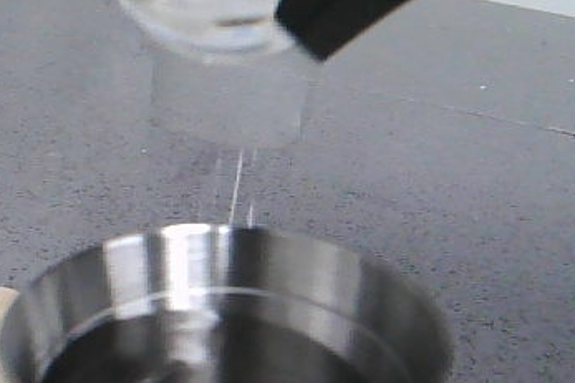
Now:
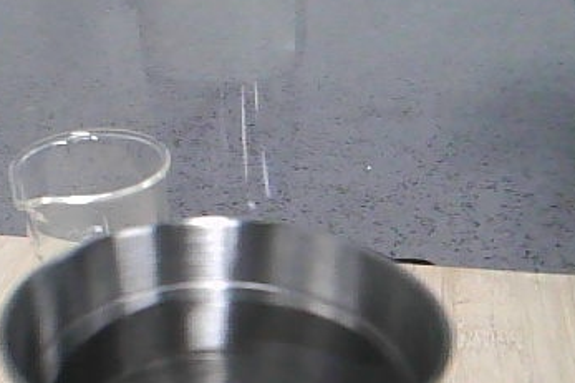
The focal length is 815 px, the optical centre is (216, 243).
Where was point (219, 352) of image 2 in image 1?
moved
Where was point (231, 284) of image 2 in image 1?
moved
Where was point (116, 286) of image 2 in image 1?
moved
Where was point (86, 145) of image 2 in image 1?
moved
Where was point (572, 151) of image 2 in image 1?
[566, 301]
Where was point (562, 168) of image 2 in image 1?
[556, 317]
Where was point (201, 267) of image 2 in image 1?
moved
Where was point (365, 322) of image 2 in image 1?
moved
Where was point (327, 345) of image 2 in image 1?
moved
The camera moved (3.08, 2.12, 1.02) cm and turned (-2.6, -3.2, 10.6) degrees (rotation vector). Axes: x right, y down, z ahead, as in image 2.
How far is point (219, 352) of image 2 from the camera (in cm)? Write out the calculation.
Same point in image 1: it moved, so can't triangulate
Depth by eye ≈ 10.8 cm
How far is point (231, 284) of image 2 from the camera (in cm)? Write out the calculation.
Same point in image 1: it moved, so can't triangulate
Depth by eye ≈ 10.8 cm
